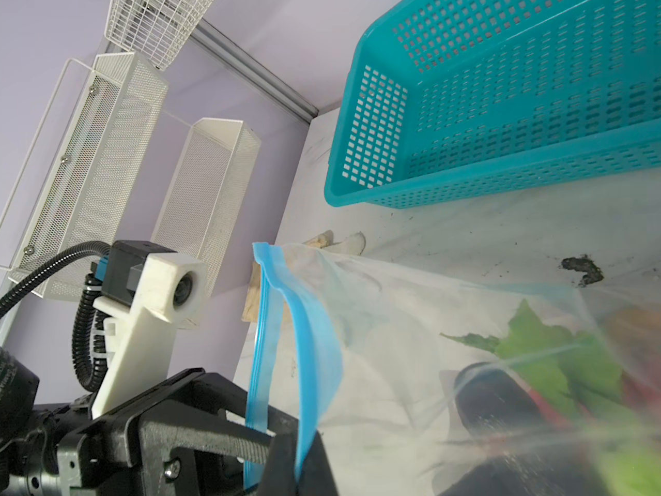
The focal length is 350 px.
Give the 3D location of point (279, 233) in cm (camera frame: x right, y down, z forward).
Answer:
(-11.1, -3.0, 72.5)

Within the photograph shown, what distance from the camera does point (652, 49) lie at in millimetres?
338

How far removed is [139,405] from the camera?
0.166 metres

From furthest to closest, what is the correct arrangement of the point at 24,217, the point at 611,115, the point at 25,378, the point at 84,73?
1. the point at 84,73
2. the point at 24,217
3. the point at 611,115
4. the point at 25,378

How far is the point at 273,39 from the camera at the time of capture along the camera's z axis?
0.632 m

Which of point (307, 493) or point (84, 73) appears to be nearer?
point (307, 493)

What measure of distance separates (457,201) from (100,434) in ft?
1.337

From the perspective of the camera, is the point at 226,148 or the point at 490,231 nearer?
the point at 490,231

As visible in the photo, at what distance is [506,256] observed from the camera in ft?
1.229

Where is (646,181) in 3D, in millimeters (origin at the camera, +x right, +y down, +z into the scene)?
(256, -51, 315)

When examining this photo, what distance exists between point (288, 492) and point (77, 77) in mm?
666

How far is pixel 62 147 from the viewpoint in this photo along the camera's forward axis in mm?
500

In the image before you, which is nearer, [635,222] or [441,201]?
[635,222]

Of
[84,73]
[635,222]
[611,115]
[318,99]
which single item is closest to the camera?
[635,222]

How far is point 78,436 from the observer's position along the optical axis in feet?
0.469

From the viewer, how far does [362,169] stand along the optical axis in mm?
484

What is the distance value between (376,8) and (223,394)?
1.740 ft

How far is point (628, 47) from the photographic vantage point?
354mm

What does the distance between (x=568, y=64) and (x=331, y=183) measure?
0.271 meters

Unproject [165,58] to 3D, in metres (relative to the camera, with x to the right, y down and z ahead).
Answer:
(-0.224, -0.240, 0.449)

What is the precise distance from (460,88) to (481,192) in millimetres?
169

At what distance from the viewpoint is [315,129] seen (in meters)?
0.747

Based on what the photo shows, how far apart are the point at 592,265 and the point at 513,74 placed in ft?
0.763
